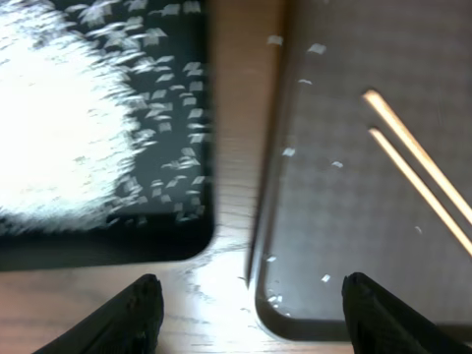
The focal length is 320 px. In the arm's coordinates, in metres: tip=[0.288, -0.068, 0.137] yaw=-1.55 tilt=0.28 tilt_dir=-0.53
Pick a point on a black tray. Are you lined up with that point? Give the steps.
Black tray: at (165, 239)
Going straight down, the gripper lands at: (219, 179)
Offset right in the image ≈ -0.041 m
Offset up in the image ≈ -0.042 m
Image right, in the arm's axes = (cos(yaw), sin(yaw)) = (cos(-1.55), sin(-1.55)) = (0.021, -1.000)
Image up, in the arm's axes = (-sin(yaw), cos(yaw)) = (1.000, 0.021)
Move = offset right × image right + offset up × image up = -0.041 × (0.021, -1.000) + (-0.042) × (1.000, 0.021) = (-0.043, 0.040) m
Goal = tip + move = (0.288, -0.068) + (-0.043, 0.040) = (0.245, -0.028) m
Length of the move = √((-0.043)² + 0.040²) = 0.059 m
Lined up (within 0.02 m)? 0.059 ≥ 0.02, so no
